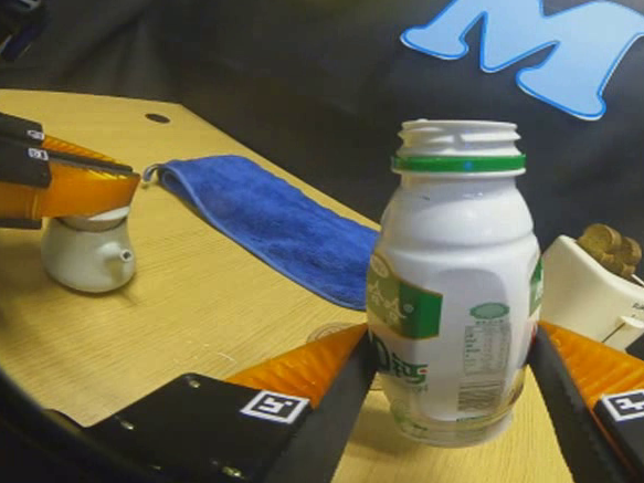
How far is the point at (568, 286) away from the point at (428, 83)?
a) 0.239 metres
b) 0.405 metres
b) 0.405 metres
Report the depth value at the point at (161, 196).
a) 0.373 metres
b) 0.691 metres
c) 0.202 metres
a) 0.373 metres
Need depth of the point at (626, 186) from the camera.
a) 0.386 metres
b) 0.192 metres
a) 0.386 metres
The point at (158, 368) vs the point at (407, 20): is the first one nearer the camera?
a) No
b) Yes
b) Yes
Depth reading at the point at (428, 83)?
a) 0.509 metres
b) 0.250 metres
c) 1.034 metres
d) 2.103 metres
a) 0.509 metres
